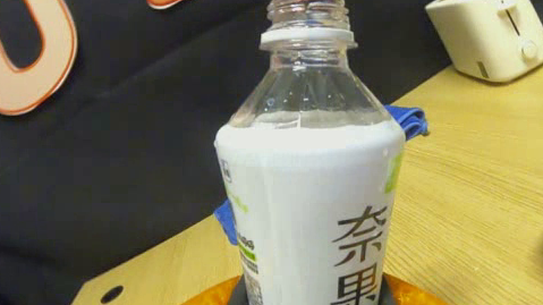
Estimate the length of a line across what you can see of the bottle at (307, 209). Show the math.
True size ≈ 4.7 cm
Edges: (230, 200), (389, 220)
Apparent size = sqrt((389 - 230)^2 + (220 - 200)^2) = 160 px
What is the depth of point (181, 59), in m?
0.560
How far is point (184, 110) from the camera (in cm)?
57.4
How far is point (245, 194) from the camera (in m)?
0.099
